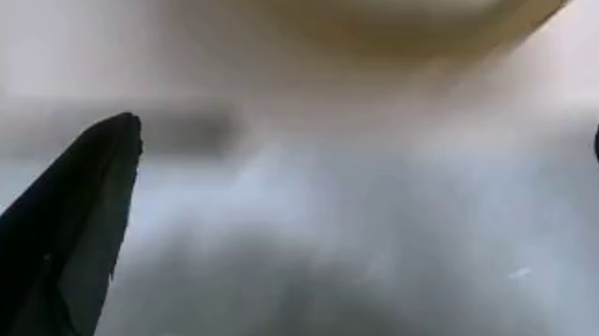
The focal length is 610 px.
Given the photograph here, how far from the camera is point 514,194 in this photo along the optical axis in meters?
0.575

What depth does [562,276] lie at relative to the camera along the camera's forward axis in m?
0.561

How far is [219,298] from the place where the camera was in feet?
2.179

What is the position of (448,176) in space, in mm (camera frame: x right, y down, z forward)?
(147, 8, 594)

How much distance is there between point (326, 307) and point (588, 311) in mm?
252

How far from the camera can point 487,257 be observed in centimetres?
58.2

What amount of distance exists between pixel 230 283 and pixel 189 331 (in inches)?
2.85

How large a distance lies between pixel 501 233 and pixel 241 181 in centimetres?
27.5

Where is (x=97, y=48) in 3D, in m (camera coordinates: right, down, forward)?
(-0.083, -0.050, 0.253)

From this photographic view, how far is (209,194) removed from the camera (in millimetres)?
668

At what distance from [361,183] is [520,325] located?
20.5 centimetres

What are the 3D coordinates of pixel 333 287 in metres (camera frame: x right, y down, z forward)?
(0.036, 0.122, 0.627)

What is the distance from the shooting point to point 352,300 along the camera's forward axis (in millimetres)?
621

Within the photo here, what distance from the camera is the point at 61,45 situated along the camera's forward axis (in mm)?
256

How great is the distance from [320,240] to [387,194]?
0.278ft

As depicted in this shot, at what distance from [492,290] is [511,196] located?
0.304ft

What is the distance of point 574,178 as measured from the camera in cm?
56.0

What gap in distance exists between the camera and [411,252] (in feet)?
1.979
